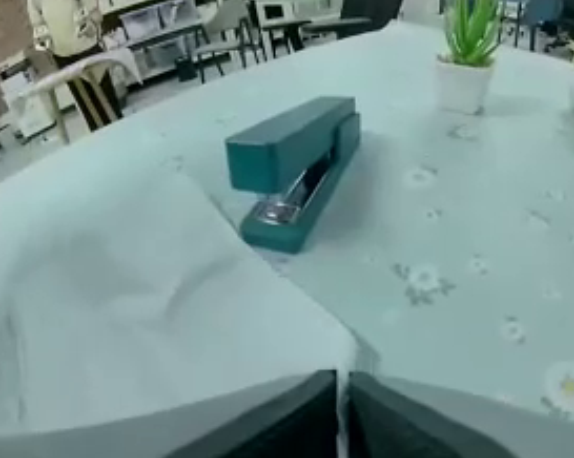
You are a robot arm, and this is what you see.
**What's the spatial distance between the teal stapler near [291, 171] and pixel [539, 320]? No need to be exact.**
Approx. 140 millimeters.

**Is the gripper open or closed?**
The gripper is closed.

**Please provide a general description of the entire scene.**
A teal stapler stands on a table covered with a pale floral cloth, beside a white cloth or sheet held at its edge by a dark gripper. A small green plant in a white pot is also on the table. In the background there are chairs, shelving with containers, and a person standing at the upper left.

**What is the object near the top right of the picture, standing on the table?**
It is a green plant in a white pot.

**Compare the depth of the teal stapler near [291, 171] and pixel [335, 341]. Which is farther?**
The teal stapler near [291, 171].

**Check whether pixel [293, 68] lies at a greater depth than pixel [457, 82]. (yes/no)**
Yes.

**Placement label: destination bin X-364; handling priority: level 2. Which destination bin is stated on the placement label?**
The stated destination bin is X-364.

